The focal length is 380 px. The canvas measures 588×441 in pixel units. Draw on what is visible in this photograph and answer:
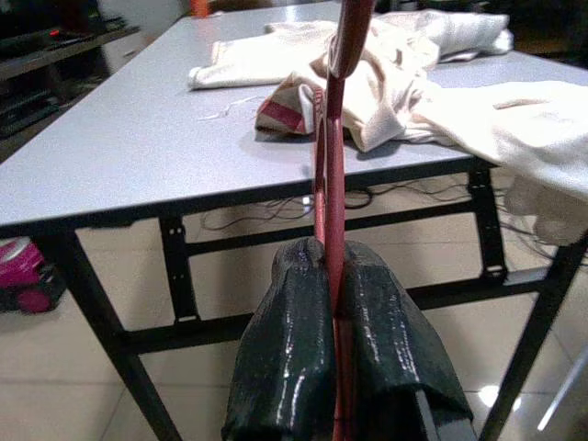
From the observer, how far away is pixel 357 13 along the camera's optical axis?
0.067 metres

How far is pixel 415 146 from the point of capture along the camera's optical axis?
32.4cm

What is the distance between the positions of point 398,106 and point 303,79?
0.297 feet

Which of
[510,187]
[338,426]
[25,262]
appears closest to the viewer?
[338,426]

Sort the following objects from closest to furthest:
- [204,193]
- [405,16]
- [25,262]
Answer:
1. [204,193]
2. [405,16]
3. [25,262]

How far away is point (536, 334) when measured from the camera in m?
0.607

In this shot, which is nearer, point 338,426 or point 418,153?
point 338,426

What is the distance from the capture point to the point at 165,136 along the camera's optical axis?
1.296 feet

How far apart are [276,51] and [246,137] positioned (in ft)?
0.916

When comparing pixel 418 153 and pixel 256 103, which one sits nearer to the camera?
pixel 418 153

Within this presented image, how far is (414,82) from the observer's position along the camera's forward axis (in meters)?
0.350

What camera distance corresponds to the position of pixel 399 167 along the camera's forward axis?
0.302 metres

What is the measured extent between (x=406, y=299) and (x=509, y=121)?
309 mm

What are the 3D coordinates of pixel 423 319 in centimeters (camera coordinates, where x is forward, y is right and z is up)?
(6.7, 2.2, -1.8)

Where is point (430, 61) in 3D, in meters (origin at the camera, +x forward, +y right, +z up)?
(0.423, 0.148, 0.180)

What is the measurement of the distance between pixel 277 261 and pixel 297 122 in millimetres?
292

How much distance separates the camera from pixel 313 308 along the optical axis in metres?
0.065

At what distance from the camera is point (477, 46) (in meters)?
0.568

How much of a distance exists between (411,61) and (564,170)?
0.590 feet

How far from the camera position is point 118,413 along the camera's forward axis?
826mm

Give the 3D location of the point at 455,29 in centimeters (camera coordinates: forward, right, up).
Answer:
(54.7, 22.9, 27.9)

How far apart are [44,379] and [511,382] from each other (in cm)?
102.8

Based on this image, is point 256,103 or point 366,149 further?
point 256,103
